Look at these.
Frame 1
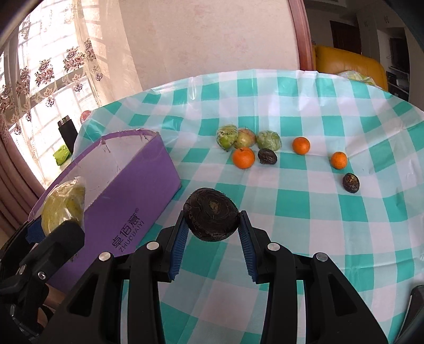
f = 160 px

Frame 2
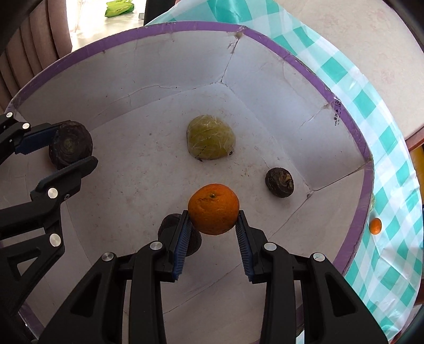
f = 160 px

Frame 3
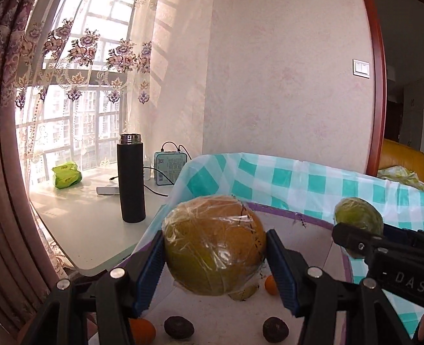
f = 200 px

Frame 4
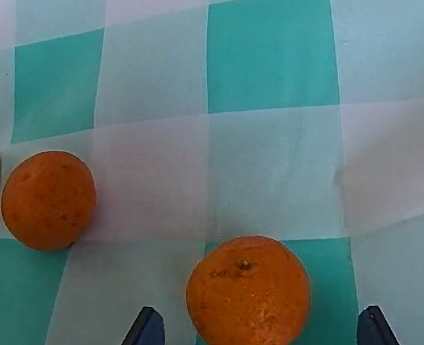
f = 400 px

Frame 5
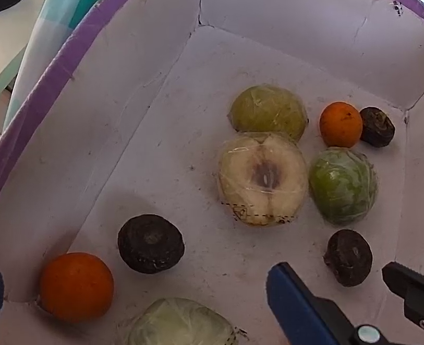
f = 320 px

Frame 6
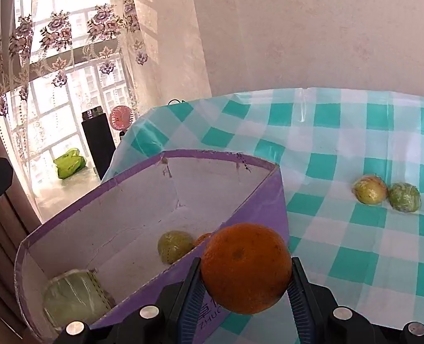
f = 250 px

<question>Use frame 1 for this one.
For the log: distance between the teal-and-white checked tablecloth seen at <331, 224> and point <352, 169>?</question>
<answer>0.160 metres</answer>
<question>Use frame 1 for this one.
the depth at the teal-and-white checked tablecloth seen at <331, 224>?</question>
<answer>0.190 metres</answer>
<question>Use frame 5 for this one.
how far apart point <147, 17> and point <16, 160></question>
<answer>0.134 metres</answer>
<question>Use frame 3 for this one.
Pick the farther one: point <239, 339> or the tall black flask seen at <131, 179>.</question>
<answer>the tall black flask seen at <131, 179></answer>
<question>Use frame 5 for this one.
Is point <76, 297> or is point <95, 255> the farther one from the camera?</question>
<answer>point <95, 255></answer>
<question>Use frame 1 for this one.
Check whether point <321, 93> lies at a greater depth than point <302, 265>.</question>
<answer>yes</answer>
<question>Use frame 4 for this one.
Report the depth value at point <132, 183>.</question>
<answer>0.176 metres</answer>
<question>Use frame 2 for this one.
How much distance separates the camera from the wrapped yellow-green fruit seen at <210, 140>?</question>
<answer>0.178 metres</answer>
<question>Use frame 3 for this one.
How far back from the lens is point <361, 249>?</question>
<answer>0.102 metres</answer>
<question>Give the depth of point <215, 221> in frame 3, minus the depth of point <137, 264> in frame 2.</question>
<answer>0.035 metres</answer>
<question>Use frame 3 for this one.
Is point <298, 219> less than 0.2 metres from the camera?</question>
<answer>no</answer>
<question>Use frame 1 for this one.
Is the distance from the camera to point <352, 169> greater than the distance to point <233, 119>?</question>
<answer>no</answer>
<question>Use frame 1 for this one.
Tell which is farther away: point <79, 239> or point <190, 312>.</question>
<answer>point <190, 312></answer>
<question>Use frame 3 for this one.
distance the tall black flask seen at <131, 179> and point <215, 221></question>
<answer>0.400 metres</answer>
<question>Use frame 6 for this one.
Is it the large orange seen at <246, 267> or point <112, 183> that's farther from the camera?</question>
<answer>point <112, 183></answer>
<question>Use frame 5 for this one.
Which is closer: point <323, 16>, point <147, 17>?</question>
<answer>point <147, 17></answer>
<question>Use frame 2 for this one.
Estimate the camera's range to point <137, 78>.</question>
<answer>0.161 metres</answer>
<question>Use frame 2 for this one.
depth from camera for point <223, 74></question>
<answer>0.240 metres</answer>
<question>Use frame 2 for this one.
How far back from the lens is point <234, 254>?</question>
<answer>0.163 metres</answer>
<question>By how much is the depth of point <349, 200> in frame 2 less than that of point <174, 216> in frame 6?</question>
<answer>0.355 metres</answer>
